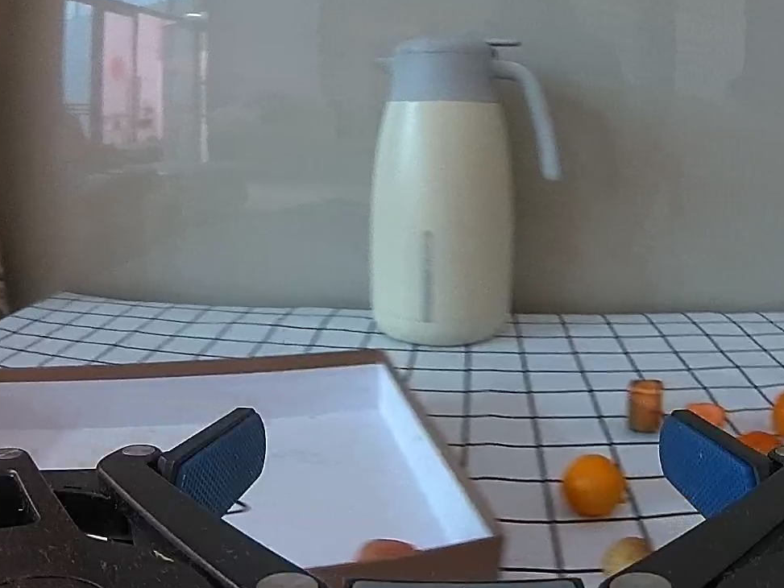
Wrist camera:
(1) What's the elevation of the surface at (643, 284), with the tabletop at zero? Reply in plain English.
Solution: It's 26 mm up.
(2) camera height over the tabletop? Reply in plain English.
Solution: It's 202 mm up.
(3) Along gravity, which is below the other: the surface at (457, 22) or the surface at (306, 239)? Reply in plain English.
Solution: The surface at (306, 239) is lower.
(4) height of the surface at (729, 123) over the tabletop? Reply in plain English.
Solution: It's 209 mm up.
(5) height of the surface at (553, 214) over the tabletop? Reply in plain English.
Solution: Its height is 101 mm.
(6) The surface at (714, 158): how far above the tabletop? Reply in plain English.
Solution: Its height is 169 mm.
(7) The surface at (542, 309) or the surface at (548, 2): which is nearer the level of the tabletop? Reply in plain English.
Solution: It's the surface at (542, 309).
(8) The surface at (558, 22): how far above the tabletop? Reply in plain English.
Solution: It's 304 mm up.
